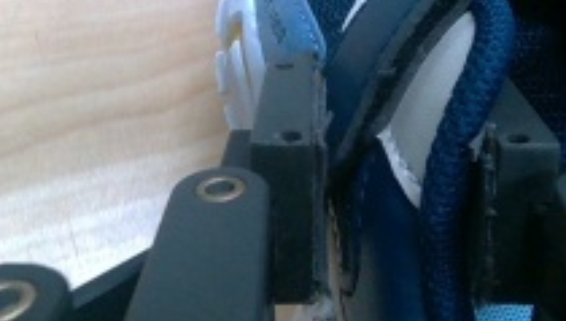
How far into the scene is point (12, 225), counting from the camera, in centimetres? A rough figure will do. 18 cm
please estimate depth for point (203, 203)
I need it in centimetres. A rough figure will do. 7 cm
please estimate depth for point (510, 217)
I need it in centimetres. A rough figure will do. 8 cm
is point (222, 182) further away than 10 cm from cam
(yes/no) no
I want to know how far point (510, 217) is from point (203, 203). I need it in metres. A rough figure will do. 0.04 m
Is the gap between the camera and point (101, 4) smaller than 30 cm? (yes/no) yes
